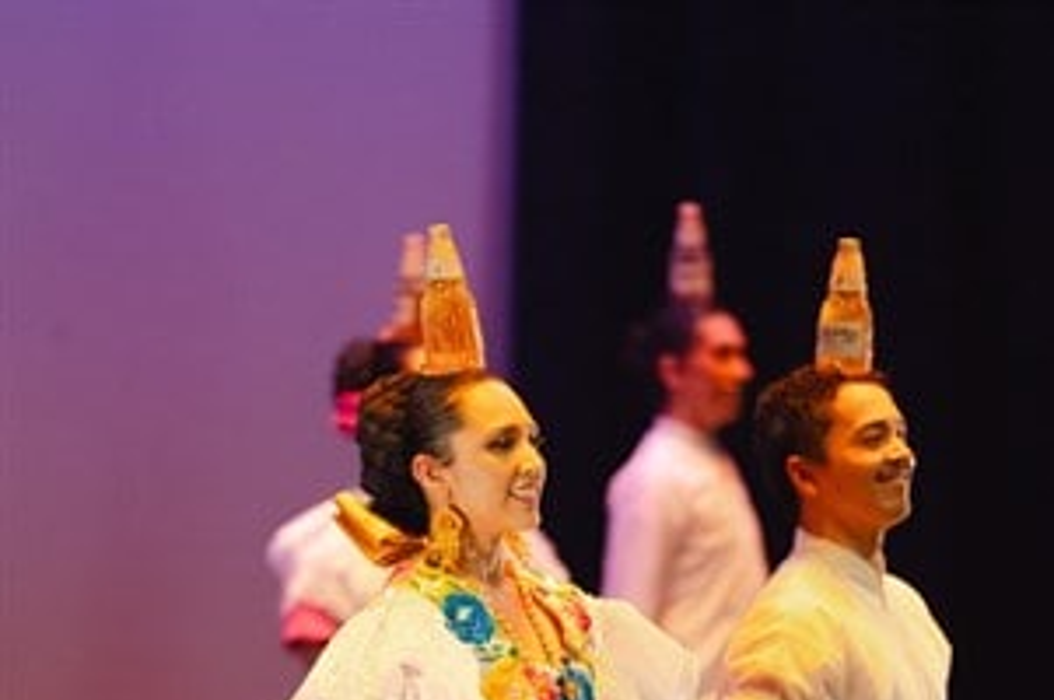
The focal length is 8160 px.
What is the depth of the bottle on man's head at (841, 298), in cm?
915.6
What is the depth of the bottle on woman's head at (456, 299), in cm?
817.8
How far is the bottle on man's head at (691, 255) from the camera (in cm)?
1409.0
